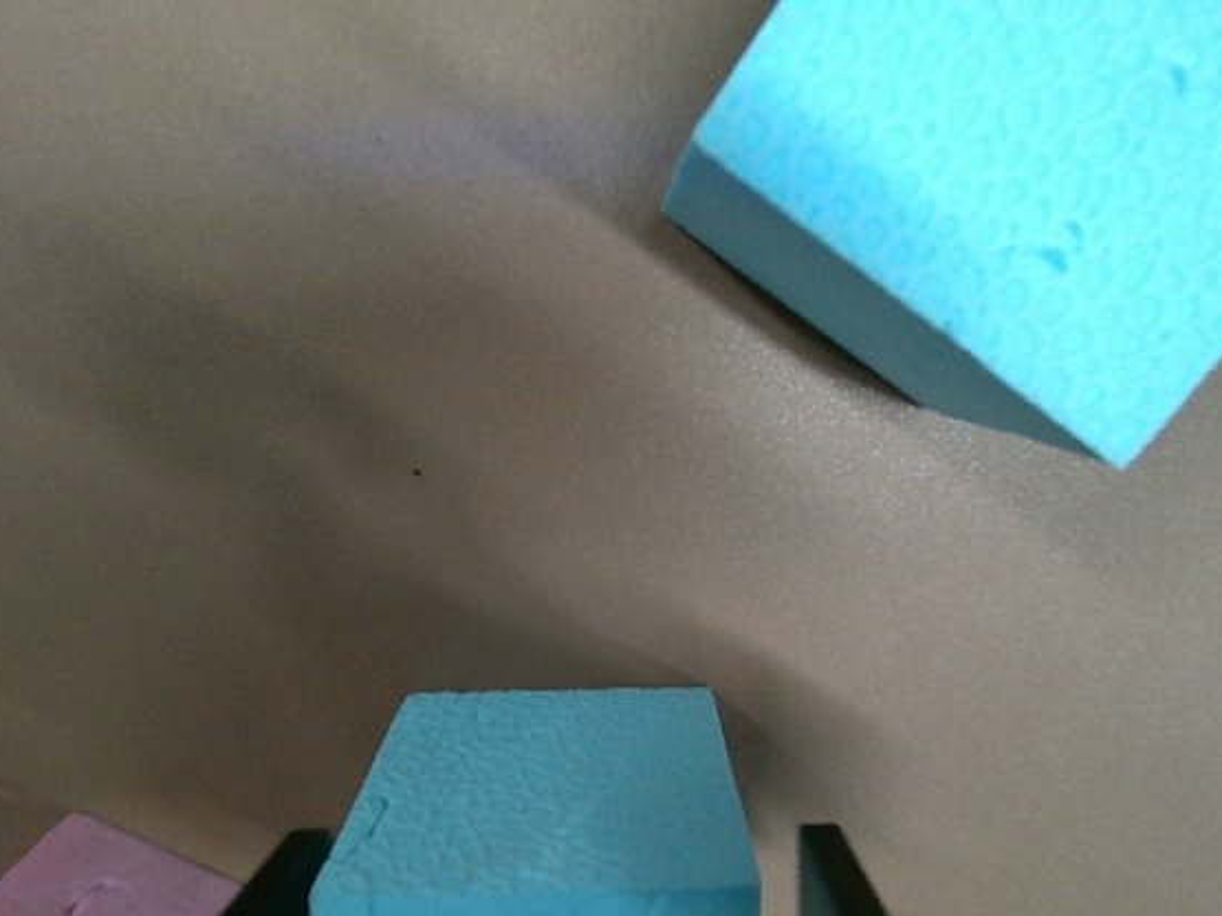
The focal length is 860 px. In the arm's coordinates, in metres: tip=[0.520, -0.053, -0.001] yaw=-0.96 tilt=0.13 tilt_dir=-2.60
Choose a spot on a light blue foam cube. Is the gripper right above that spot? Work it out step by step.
Light blue foam cube: pixel (542, 881)
Going straight down, the gripper lands at: (569, 826)
Offset right in the picture ≈ 0.001 m
Offset up in the picture ≈ 0.028 m (measured in the arm's xy plane; from this camera angle, the point appears below the landing spot)
Picture right, in the arm's axes = (cos(yaw), sin(yaw)) = (cos(-0.96), sin(-0.96)) = (0.574, -0.819)
Picture up, in the arm's axes = (-sin(yaw), cos(yaw)) = (0.819, 0.574)
Move = offset right × picture right + offset up × picture up = 0.001 × (0.574, -0.819) + 0.028 × (0.819, 0.574) = (0.024, 0.015) m
Target = tip + move = (0.520, -0.053) + (0.024, 0.015) = (0.544, -0.038) m
Length of the move = √(0.024² + 0.015²) = 0.028 m
Lined up (within 0.02 m)? 0.028 ≥ 0.02, so no
